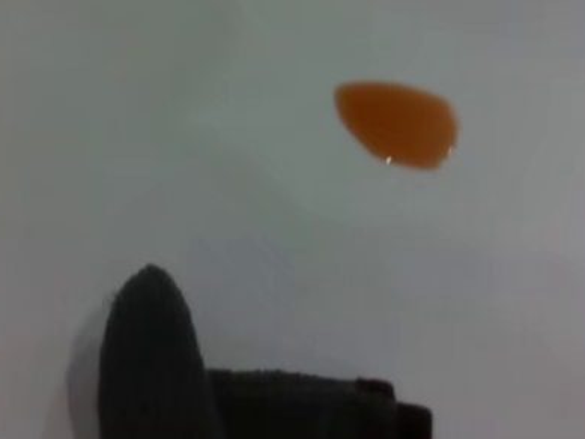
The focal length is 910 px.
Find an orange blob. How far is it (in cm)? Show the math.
Location: (406, 125)
Opposite edges: (341, 113), (456, 136)
Span in the image = √((456 − 341)² + (136 − 113)²) = 117 px
True span ≈ 3.9 cm
Distance from the camera = focal length × true span ÷ span in the image = 910 × 3.9 ÷ 117 = 30.3 cm
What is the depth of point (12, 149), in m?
0.266
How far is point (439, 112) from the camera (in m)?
0.306
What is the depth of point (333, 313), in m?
0.258
